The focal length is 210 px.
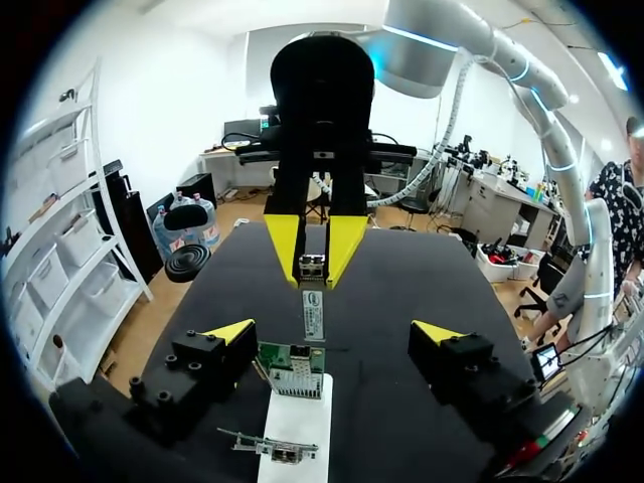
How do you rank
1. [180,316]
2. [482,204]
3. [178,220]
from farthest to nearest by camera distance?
[482,204]
[178,220]
[180,316]

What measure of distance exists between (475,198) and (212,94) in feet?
11.172

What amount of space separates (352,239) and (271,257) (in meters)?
0.379

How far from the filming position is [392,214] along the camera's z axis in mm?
2537

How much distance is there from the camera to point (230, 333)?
0.083 meters

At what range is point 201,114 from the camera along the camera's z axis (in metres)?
1.951

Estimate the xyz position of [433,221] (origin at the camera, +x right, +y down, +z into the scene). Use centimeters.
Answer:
(127.0, -30.4, 243.2)

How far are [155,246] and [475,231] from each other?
2.866m

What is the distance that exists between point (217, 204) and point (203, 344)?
2998 mm

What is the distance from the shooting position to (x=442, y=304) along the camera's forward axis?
0.371m

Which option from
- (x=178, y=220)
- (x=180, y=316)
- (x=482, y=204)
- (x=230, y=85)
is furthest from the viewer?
(x=230, y=85)

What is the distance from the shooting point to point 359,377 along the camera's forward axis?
0.257 metres

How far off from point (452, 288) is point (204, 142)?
302.3 centimetres

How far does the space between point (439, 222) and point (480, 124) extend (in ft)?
5.424

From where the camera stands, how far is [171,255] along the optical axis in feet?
3.408

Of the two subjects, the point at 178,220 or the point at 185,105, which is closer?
the point at 178,220

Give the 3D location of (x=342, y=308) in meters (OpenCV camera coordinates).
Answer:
(0.019, 0.111, 0.365)

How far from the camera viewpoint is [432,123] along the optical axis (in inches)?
90.55

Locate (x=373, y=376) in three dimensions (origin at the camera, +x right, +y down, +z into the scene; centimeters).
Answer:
(6.0, 18.7, 25.7)

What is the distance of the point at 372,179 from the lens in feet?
8.866

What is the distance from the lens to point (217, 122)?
2.327m

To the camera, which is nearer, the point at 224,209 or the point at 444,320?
the point at 444,320

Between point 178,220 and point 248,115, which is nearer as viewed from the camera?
point 178,220
